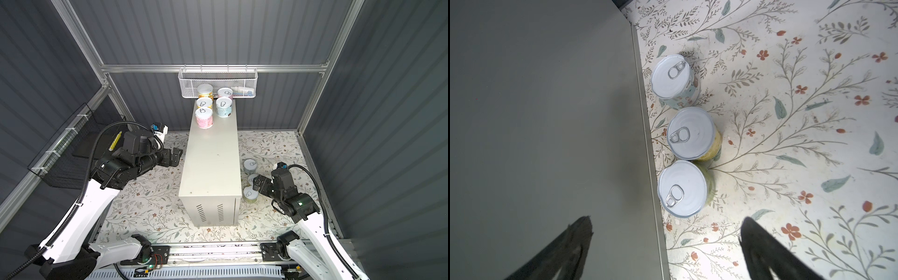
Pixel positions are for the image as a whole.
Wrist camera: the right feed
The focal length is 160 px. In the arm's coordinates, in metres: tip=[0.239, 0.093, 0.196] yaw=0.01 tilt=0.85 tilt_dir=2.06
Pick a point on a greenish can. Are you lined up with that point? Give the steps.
Greenish can: at (683, 187)
Where the gripper would land, going straight down: (718, 198)
Offset right in the picture ~ -0.038 m
Offset up in the picture ~ 0.016 m
Picture right, in the arm's axes = (cos(yaw), sin(yaw)) = (cos(0.01), sin(0.01)) = (1.000, 0.010)
Picture up, in the arm's axes = (-sin(yaw), cos(yaw)) = (-0.010, 1.000)
Move = offset right * picture right + offset up * picture up = -0.038 * (1.000, 0.010) + 0.016 * (-0.010, 1.000) = (-0.038, 0.016) m
Target = tip + move = (0.239, 0.093) + (-0.038, 0.016) = (0.201, 0.109) m
Distance to move = sqrt((-0.038)**2 + 0.016**2) = 0.041 m
Lined up (within 0.02 m)? 0.041 >= 0.02, so no
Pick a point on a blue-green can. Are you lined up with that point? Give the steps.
Blue-green can: at (672, 77)
Where the gripper would land, going straight down: (718, 198)
Offset right in the picture ~ -0.048 m
Offset up in the picture ~ 0.183 m
Picture right, in the arm's axes = (cos(yaw), sin(yaw)) = (cos(0.01), sin(0.01)) = (1.000, 0.010)
Picture up, in the arm's axes = (-sin(yaw), cos(yaw)) = (-0.010, 1.000)
Move = offset right * picture right + offset up * picture up = -0.048 * (1.000, 0.010) + 0.183 * (-0.010, 1.000) = (-0.050, 0.183) m
Target = tip + move = (0.239, 0.093) + (-0.050, 0.183) = (0.189, 0.276) m
Distance to move = sqrt((-0.050)**2 + 0.183**2) = 0.190 m
Lined up (within 0.02 m)? 0.190 >= 0.02, so no
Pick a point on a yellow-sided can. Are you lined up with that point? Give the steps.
Yellow-sided can: at (691, 133)
Where the gripper would land, going straight down: (718, 198)
Offset right in the picture ~ -0.021 m
Offset up in the picture ~ 0.089 m
Picture right, in the arm's axes = (cos(yaw), sin(yaw)) = (cos(0.01), sin(0.01)) = (1.000, 0.010)
Picture up, in the arm's axes = (-sin(yaw), cos(yaw)) = (-0.010, 1.000)
Move = offset right * picture right + offset up * picture up = -0.021 * (1.000, 0.010) + 0.089 * (-0.010, 1.000) = (-0.022, 0.089) m
Target = tip + move = (0.239, 0.093) + (-0.022, 0.089) = (0.217, 0.182) m
Distance to move = sqrt((-0.022)**2 + 0.089**2) = 0.092 m
Lined up (within 0.02 m)? 0.092 >= 0.02, so no
